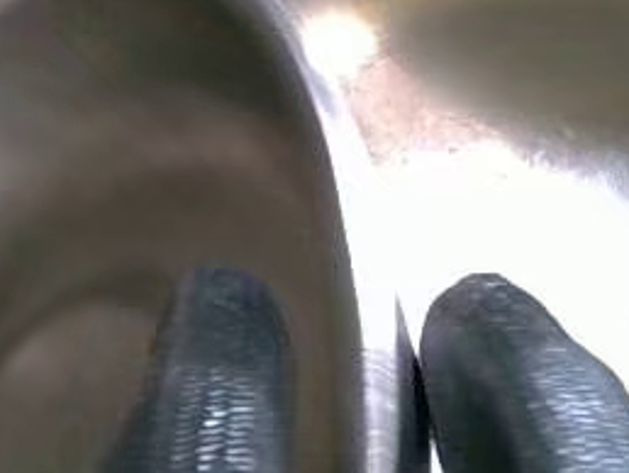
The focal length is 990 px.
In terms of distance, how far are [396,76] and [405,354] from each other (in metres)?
0.199

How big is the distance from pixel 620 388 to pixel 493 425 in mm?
11

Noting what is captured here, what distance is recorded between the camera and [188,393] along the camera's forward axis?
0.250 ft

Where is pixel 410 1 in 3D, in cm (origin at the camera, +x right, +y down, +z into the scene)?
(2.7, -6.7, 28.0)

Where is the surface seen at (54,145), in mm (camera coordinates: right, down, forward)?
(-47, -16, 176)

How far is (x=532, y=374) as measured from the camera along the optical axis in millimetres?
80

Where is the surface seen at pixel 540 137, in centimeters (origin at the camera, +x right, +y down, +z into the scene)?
(6.3, -2.8, 27.9)

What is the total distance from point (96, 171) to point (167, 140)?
0.019 meters

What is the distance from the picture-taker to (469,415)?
0.084 meters

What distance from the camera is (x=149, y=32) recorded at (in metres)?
0.160

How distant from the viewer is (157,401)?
3.03 inches

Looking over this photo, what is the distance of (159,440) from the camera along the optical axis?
0.234 ft

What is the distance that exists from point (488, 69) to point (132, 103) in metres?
0.145

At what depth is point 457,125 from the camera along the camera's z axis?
277mm

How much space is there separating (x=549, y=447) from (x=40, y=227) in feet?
0.416

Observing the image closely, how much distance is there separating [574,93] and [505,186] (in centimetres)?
3.7

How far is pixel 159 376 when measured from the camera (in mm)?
80

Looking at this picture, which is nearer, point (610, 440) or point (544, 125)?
point (610, 440)

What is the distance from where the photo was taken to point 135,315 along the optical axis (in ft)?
0.553
